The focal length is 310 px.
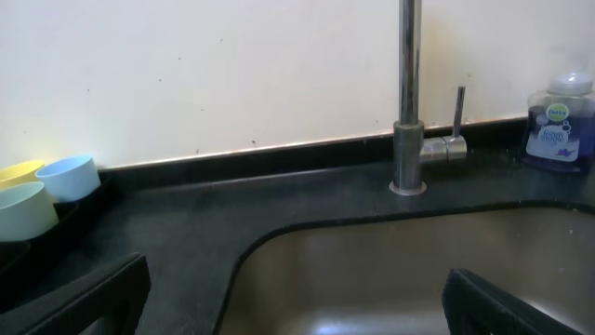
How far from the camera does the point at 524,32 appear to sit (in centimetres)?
42.1

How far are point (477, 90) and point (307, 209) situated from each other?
316mm

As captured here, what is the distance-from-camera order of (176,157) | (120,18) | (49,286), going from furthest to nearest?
(176,157), (120,18), (49,286)

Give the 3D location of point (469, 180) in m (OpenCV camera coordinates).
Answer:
(0.238, 0.014, 0.415)

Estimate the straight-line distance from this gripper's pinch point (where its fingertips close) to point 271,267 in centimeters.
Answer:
26.6

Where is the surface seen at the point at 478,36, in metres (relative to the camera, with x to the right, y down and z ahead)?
(0.258, -0.189, 0.427)

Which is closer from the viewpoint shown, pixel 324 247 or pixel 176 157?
pixel 324 247

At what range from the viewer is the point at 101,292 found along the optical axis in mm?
75

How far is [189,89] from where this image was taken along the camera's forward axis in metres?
0.473

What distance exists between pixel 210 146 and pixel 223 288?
266 mm

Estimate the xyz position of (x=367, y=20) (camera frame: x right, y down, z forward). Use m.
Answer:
(0.100, -0.208, 0.422)

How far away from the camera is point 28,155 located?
0.533 metres

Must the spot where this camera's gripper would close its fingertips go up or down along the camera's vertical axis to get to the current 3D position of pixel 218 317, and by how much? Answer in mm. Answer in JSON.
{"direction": "down", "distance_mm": 102}

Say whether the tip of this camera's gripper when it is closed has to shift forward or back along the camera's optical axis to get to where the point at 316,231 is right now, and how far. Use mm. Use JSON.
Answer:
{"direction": "forward", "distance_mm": 274}

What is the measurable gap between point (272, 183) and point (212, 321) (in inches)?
9.65

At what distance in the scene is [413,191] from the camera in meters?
0.408

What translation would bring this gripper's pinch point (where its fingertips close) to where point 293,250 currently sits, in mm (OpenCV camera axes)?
(-3, 60, 261)

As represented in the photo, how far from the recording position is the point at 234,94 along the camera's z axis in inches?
18.67

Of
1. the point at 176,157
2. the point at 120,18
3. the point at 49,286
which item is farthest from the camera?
the point at 176,157

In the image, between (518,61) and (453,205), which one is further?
(518,61)

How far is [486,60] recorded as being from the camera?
439 mm

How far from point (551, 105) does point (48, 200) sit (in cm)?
68.3

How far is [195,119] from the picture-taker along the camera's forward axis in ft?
1.619

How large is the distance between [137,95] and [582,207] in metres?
0.612

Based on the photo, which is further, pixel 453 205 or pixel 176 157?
pixel 176 157

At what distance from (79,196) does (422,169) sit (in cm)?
52.5

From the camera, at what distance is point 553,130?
0.393m
